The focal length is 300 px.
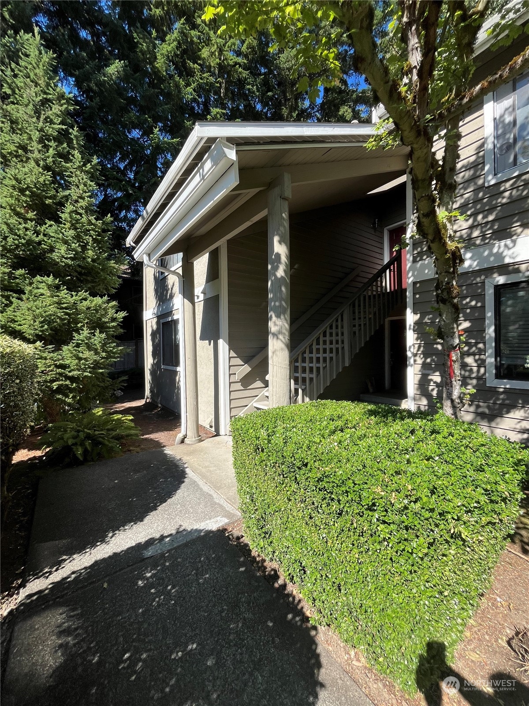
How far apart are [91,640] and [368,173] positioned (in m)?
5.41

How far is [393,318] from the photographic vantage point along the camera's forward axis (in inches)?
267

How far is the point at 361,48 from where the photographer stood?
1617mm

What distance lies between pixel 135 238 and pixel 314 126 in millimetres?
4448

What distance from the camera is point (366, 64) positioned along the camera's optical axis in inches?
65.4

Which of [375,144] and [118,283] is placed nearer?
[375,144]

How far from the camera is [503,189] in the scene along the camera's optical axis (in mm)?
3498

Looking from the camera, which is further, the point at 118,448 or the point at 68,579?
the point at 118,448

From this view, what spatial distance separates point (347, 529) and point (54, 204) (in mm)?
7042

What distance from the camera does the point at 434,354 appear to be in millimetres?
4180

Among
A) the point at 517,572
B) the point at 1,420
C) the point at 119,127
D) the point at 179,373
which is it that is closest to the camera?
the point at 517,572

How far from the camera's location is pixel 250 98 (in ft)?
42.2

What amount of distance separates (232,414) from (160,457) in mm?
1439

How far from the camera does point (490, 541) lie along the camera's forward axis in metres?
1.63

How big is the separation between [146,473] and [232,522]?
1869 millimetres

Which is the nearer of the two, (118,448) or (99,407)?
(118,448)

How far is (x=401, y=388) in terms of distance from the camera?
22.6ft

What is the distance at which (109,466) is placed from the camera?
15.1ft

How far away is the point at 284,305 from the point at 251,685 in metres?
2.92

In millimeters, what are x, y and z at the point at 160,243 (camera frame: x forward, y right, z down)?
(4949, -1739, -1828)

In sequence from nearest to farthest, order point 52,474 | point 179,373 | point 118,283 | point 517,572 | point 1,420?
1. point 517,572
2. point 1,420
3. point 52,474
4. point 118,283
5. point 179,373

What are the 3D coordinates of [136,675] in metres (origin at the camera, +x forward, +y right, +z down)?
(1.67, -0.72, 1.82)

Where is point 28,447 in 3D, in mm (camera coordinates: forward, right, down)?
(5520, -4411, 1767)
